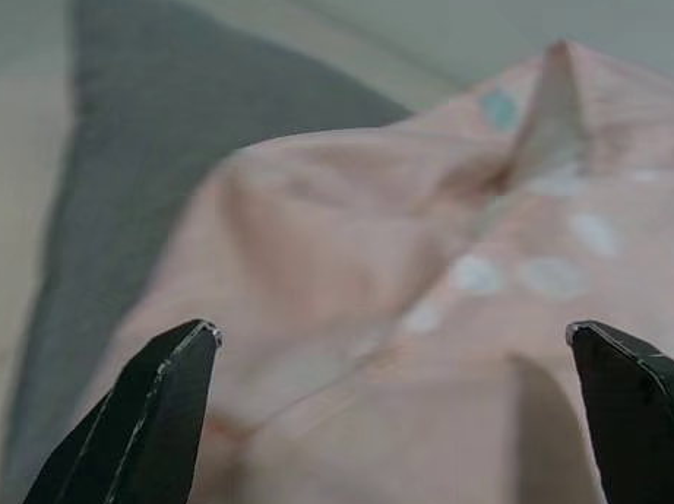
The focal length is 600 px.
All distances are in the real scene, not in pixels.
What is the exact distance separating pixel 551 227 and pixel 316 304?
63mm

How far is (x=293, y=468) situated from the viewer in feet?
0.337

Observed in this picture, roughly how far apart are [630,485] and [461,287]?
0.190 feet

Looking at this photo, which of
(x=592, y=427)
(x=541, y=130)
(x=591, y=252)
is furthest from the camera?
(x=541, y=130)

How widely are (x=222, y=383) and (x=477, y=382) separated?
2.03 inches

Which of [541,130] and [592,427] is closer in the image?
[592,427]

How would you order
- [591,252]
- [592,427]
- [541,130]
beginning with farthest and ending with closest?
[541,130]
[591,252]
[592,427]

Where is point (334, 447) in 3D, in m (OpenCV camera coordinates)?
(0.000, 0.035, 0.105)

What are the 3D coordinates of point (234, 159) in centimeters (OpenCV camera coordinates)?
(-3.0, -2.7, 17.9)

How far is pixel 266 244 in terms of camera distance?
0.160m

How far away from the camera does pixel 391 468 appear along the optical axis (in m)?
0.104

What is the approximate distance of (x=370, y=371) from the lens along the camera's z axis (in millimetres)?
117

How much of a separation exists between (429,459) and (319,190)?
0.311 ft

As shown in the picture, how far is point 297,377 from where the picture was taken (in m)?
0.120

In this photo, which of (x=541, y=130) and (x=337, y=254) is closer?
(x=337, y=254)

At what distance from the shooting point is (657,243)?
0.150 m

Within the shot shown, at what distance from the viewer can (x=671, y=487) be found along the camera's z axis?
0.252 ft

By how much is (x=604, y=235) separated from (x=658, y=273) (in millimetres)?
16

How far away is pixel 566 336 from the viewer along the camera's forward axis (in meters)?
0.119

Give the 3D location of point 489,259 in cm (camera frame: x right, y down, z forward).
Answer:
(3.7, 0.2, 14.2)

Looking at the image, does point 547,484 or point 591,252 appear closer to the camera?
point 547,484

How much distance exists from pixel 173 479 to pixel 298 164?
11.4cm

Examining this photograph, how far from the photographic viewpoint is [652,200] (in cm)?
16.5
